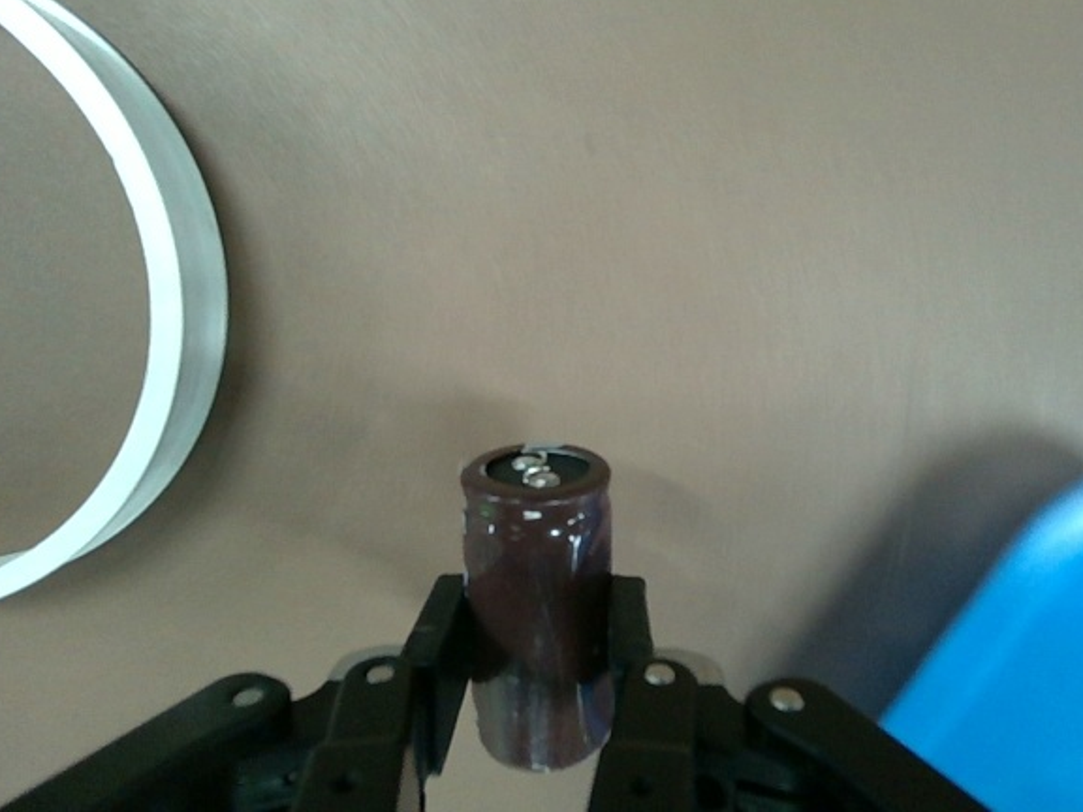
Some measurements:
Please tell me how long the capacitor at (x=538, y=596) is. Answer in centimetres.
About 6.3 cm
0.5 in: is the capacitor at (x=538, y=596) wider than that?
Yes
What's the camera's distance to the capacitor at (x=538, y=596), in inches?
About 5.3 in
